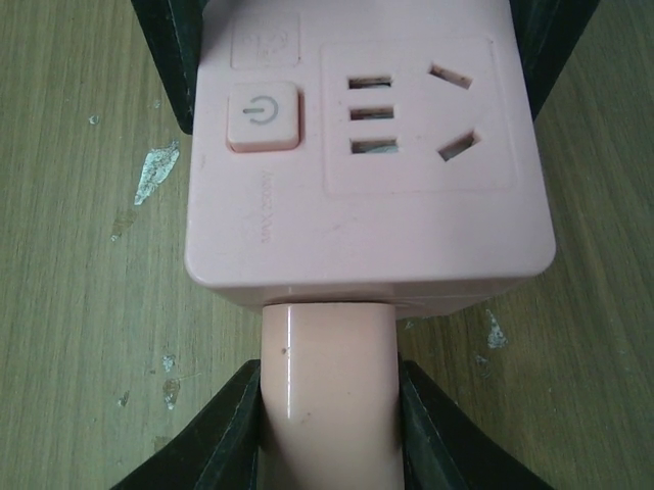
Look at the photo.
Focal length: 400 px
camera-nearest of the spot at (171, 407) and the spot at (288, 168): the spot at (288, 168)
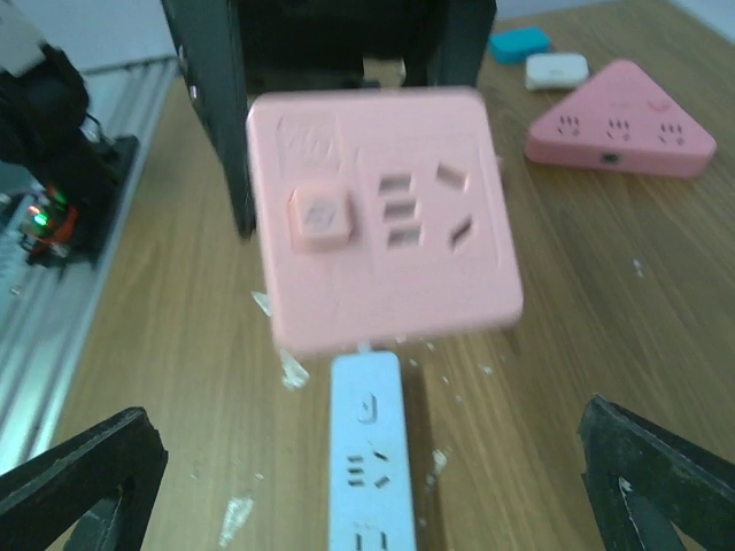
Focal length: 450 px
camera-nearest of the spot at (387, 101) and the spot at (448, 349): the spot at (387, 101)
